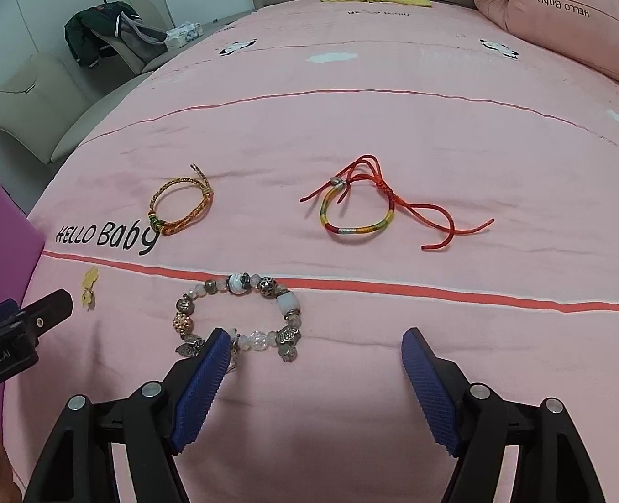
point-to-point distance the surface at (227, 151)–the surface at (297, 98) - 10.9 cm.
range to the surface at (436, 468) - 8.6 cm.
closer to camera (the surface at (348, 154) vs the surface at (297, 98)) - The surface at (348, 154).
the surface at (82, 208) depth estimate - 25.2 cm.
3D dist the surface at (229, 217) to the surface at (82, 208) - 22.8 cm.
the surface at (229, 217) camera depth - 18.9 cm.
